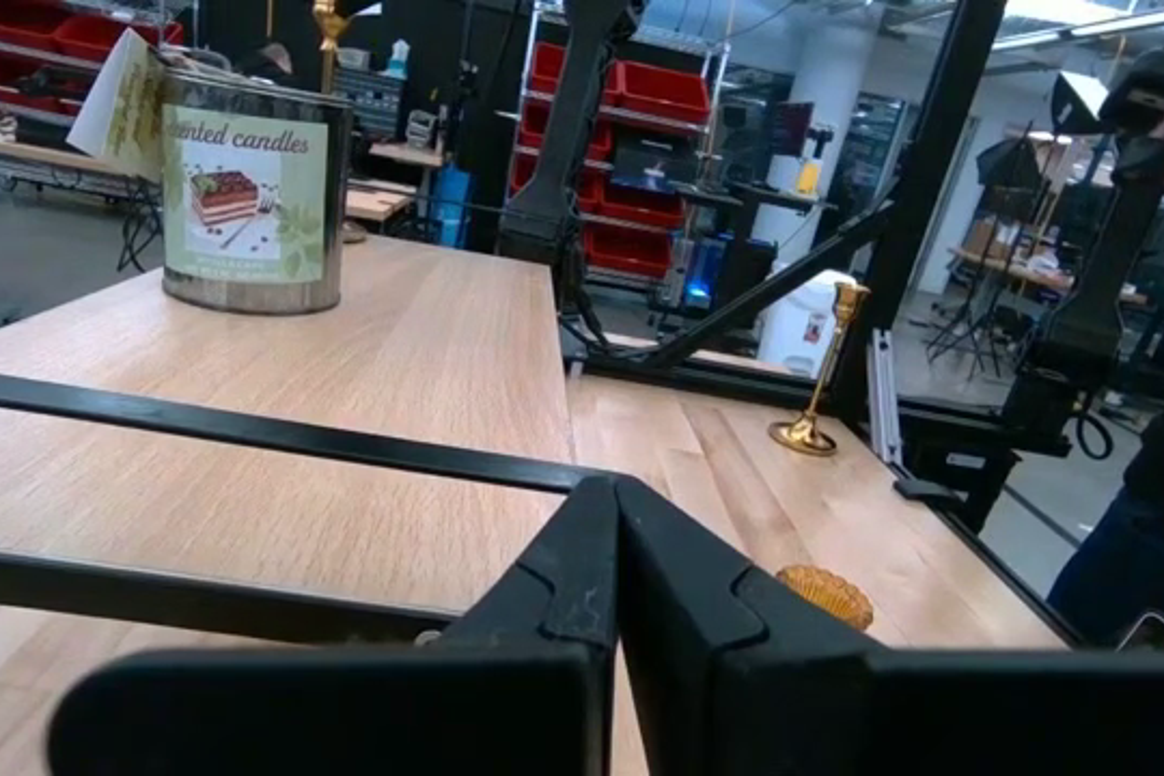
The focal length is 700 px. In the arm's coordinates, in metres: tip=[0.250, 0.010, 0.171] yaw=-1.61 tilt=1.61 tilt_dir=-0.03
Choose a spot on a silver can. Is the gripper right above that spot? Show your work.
Silver can: at (255, 136)
Where the gripper would land: (564, 719)
Gap right in the picture: about -0.137 m
Gap up in the picture: about 0.190 m
Picture right, in the arm's axes = (cos(yaw), sin(yaw)) = (cos(-1.61), sin(-1.61)) = (-0.039, -0.999)
Picture up, in the arm's axes = (-sin(yaw), cos(yaw)) = (0.999, -0.039)
Move = gap right * picture right + gap up * picture up = -0.137 * (-0.039, -0.999) + 0.190 * (0.999, -0.039) = (0.195, 0.129) m
Goal = tip + move = (0.250, 0.010) + (0.195, 0.129) = (0.445, 0.139) m
Distance to move = sqrt(0.195^2 + 0.129^2) = 0.234 m
Lined up (within 0.02 m)? 0.234 >= 0.02, so no
